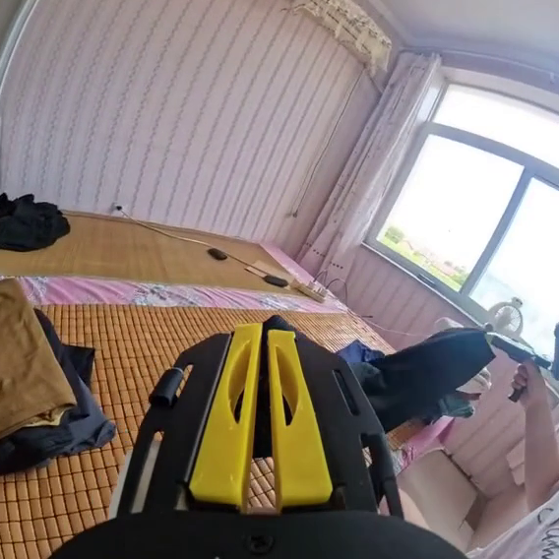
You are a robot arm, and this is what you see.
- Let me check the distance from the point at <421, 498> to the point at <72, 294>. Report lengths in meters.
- 2.232 meters.
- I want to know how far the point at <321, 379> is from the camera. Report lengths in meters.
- 0.088 meters.
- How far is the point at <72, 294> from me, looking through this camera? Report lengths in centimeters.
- 89.8 centimeters.
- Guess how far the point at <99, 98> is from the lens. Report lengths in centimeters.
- 140.4 centimeters.
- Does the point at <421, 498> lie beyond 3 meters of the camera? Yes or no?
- No.
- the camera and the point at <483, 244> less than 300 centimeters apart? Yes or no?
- Yes.
